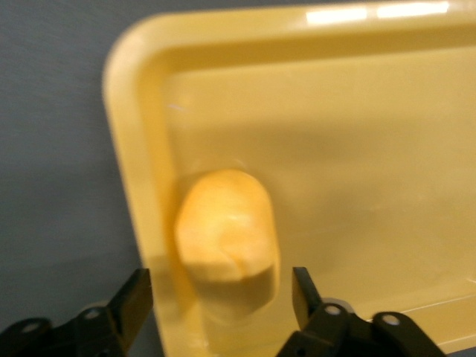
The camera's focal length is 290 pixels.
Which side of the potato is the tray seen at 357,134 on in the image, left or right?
right

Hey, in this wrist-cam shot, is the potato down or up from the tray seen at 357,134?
down

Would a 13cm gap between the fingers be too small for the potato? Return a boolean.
false

